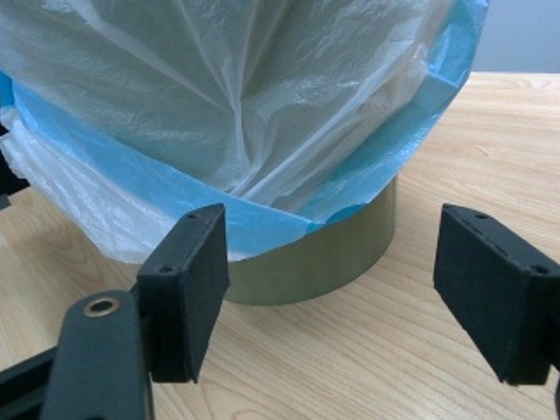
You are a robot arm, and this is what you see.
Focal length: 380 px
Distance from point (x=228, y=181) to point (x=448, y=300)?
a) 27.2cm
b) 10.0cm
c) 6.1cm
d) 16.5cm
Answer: b
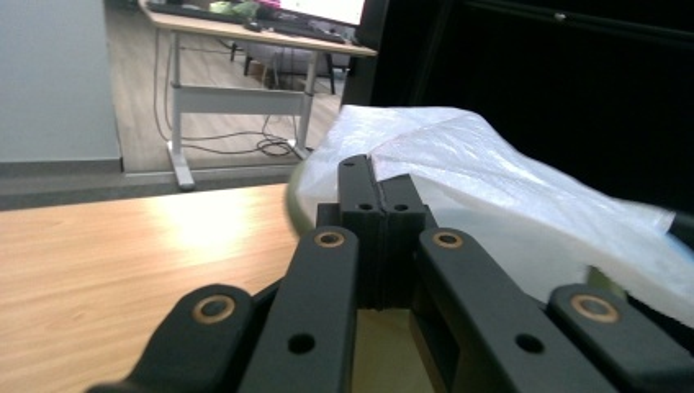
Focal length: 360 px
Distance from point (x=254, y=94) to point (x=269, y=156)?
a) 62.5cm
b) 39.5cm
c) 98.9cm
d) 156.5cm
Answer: b
